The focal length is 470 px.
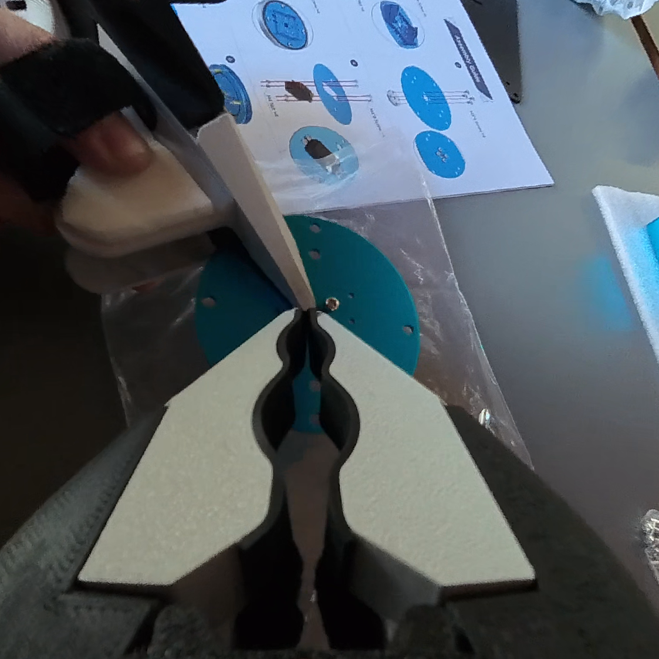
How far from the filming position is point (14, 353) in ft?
0.550

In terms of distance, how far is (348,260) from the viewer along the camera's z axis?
0.582 feet

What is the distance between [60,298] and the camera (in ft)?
0.597

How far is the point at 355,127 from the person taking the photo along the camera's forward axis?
0.933 feet

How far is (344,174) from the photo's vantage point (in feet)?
0.843

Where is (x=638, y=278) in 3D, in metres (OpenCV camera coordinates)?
(0.198, -0.031, 0.317)

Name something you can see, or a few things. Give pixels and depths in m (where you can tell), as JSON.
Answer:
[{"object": "open instruction booklet", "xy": [389, 59], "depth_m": 0.320}, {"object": "disc", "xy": [364, 290], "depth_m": 0.175}, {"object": "small brass screw", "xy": [332, 303]}, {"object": "clear plastic bag", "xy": [437, 285]}]

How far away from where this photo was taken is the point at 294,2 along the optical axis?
307 millimetres

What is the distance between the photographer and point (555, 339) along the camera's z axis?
0.273 m

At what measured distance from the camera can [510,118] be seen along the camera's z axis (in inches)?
13.60
